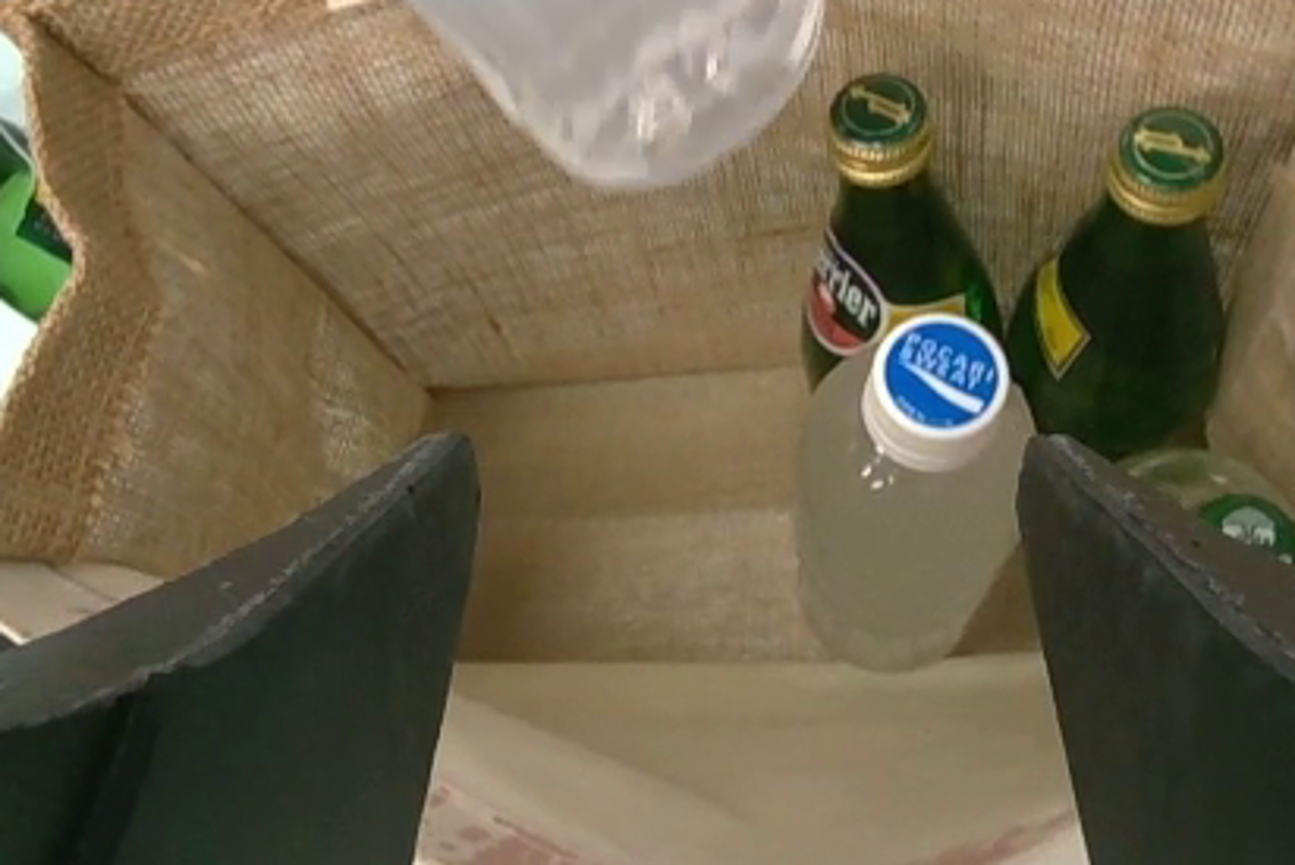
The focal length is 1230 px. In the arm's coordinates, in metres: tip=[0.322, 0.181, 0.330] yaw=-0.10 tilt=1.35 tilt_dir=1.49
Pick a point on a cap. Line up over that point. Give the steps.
Cap: at (1164, 177)
Going straight down, the gripper lands at: (839, 737)
Error right in the image ≈ 0.090 m
Error up in the image ≈ 0.115 m
Image right, in the arm's axes = (cos(yaw), sin(yaw)) = (cos(-0.10), sin(-0.10)) = (0.995, -0.100)
Image up, in the arm's axes = (-sin(yaw), cos(yaw)) = (0.100, 0.995)
Move = error right × image right + error up × image up = 0.090 × (0.995, -0.100) + 0.115 × (0.100, 0.995) = (0.101, 0.105) m
Goal = tip + move = (0.322, 0.181) + (0.101, 0.105) = (0.423, 0.286) m
Length of the move = √(0.101² + 0.105²) = 0.146 m
Lined up before moving (within 0.02 m)? 0.146 ≥ 0.02, so no
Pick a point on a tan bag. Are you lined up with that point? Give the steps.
Tan bag: at (334, 265)
Going straight down, the gripper lands at: (839, 737)
Error right in the image ≈ -0.158 m
Error up in the image ≈ 0.146 m
Image right, in the arm's axes = (cos(yaw), sin(yaw)) = (cos(-0.10), sin(-0.10)) = (0.995, -0.100)
Image up, in the arm's axes = (-sin(yaw), cos(yaw)) = (0.100, 0.995)
Move = error right × image right + error up × image up = -0.158 × (0.995, -0.100) + 0.146 × (0.100, 0.995) = (-0.143, 0.161) m
Goal = tip + move = (0.322, 0.181) + (-0.143, 0.161) = (0.179, 0.342) m
Length of the move = √((-0.143)² + 0.161²) = 0.215 m
Lined up (within 0.02 m)? 0.215 ≥ 0.02, so no
